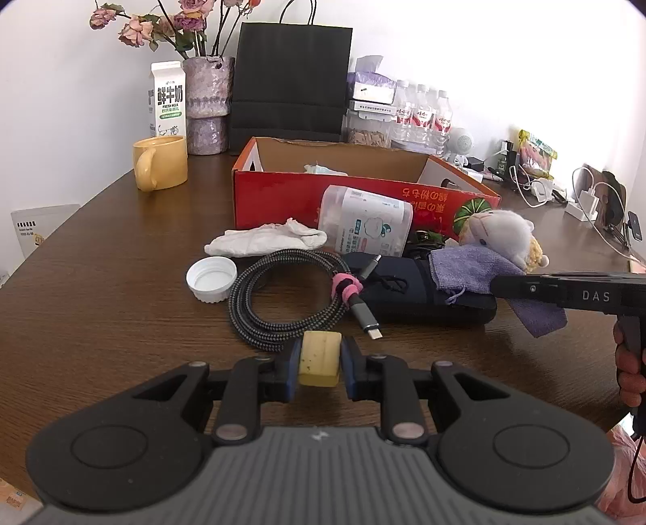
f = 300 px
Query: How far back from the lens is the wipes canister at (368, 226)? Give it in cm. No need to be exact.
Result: around 27 cm
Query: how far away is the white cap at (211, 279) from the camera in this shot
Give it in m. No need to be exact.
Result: around 0.23 m
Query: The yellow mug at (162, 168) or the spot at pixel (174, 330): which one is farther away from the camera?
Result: the yellow mug at (162, 168)
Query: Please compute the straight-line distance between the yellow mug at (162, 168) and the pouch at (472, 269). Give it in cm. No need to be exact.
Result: around 45 cm
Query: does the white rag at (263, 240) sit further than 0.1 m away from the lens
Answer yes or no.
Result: yes
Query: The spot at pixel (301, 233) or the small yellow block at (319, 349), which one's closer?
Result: the small yellow block at (319, 349)
